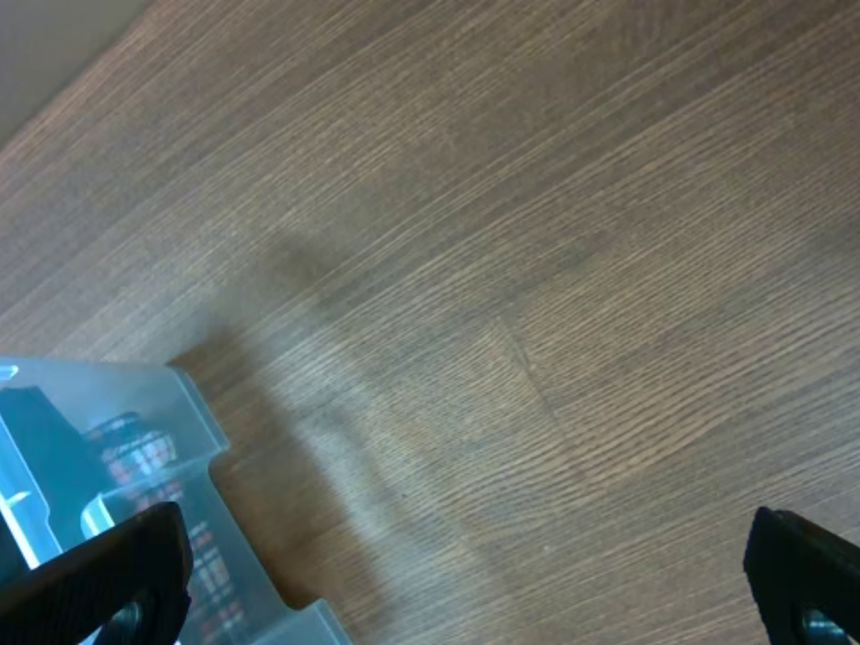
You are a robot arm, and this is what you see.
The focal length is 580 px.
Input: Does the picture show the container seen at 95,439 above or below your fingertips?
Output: In the picture, the container seen at 95,439 is above the fingertips.
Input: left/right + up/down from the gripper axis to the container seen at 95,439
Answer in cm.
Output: The gripper should go 19.4 cm left and 10.3 cm down.
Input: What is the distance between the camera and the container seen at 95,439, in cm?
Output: Around 28.8 cm.
